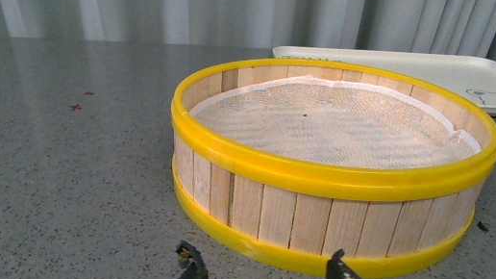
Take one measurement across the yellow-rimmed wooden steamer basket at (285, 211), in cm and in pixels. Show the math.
Real span ≈ 17.8 cm
Edge pixels: (174, 156), (484, 181)
Span in the image = √((484 − 174)² + (181 − 156)²) = 311 px
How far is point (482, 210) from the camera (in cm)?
27.9
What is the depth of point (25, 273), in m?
0.20
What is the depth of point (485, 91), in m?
0.55
